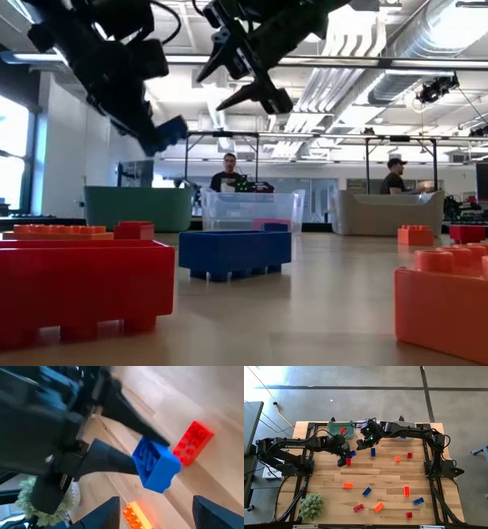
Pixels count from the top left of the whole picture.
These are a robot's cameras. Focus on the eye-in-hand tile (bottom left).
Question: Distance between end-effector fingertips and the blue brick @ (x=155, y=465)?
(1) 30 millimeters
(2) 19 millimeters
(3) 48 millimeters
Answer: 3

